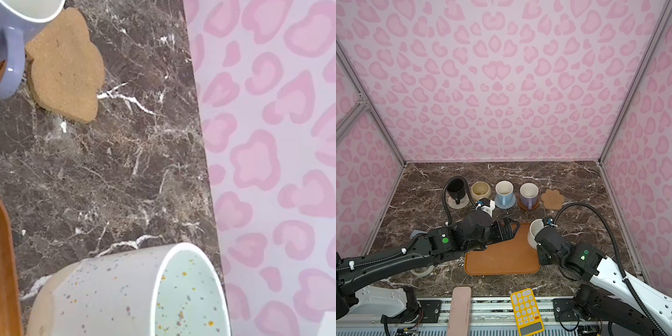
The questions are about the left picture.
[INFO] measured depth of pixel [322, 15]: 25.9 in
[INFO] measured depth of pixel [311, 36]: 26.1 in
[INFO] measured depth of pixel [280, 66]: 26.8 in
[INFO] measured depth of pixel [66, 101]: 15.8 in
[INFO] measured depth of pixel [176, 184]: 21.7 in
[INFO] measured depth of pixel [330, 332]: 6.5 in
